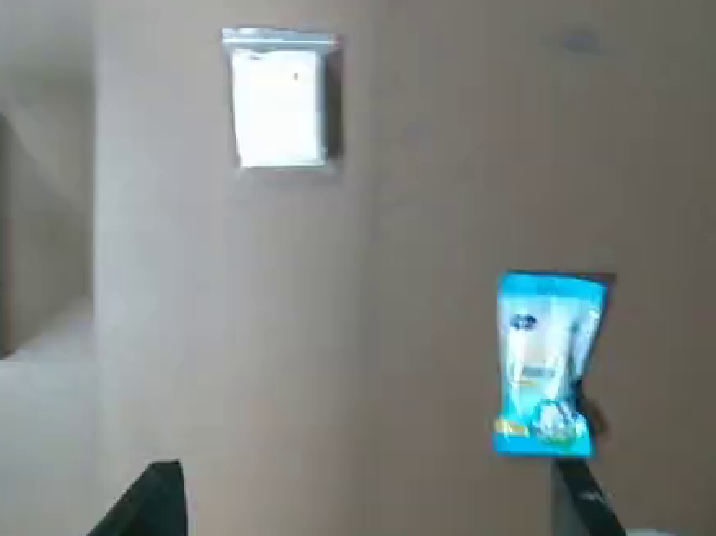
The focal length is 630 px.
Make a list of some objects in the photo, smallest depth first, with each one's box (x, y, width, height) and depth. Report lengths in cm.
- white packet: [222, 28, 119, 141], 53.1 cm
- small blue packet: [494, 272, 114, 186], 57.7 cm

